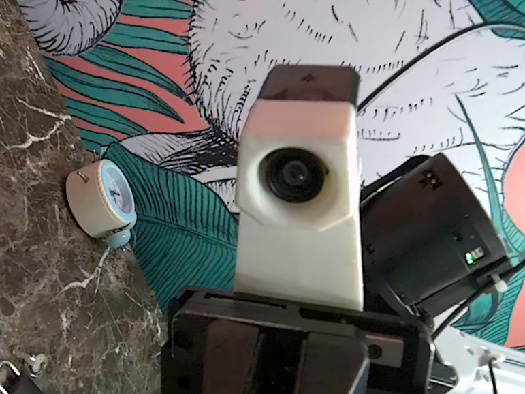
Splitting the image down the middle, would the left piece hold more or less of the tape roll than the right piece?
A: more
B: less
A
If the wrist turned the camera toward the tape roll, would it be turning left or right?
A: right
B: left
B
